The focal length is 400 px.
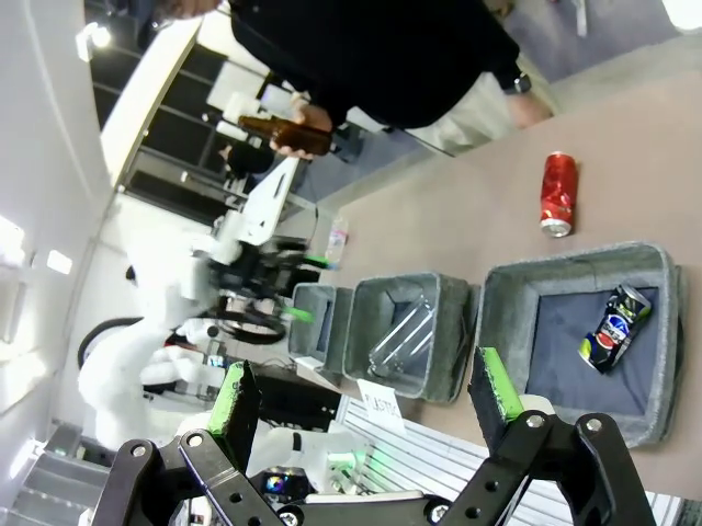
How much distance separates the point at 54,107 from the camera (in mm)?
2269

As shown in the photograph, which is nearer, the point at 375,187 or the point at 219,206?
the point at 375,187

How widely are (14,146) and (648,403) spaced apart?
3093mm

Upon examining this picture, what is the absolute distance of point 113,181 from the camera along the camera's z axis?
4.83 m

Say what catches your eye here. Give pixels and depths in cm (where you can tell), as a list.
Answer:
- basket (516,319): 57.6 cm
- brown bottle (295,134)

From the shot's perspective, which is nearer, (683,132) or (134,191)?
(683,132)

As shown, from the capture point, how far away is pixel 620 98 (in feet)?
1.69

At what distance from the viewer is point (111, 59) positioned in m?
3.91

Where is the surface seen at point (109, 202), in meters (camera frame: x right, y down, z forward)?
(-3.439, -0.970, 4.941)

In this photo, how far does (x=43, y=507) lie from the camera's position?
2.32 metres

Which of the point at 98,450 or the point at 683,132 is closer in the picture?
the point at 683,132

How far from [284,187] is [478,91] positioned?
1.63 meters

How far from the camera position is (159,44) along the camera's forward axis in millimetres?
4411

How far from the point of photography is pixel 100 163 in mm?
4049

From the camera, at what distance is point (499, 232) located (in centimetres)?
70.1

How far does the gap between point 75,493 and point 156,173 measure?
4219 millimetres

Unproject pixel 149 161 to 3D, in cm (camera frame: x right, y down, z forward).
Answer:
(-281.2, -152.1, 499.3)

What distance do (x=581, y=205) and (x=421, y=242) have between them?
410 millimetres
